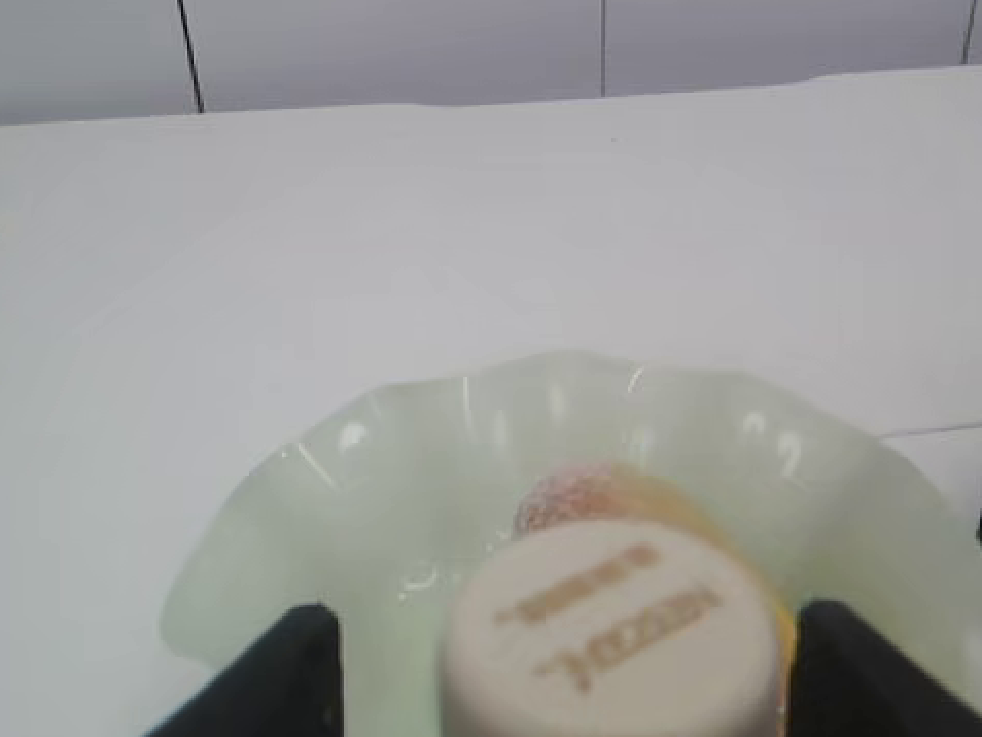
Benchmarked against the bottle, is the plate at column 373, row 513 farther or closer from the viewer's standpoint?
Farther
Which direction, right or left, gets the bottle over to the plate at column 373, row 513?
Left
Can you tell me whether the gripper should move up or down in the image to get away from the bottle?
Down
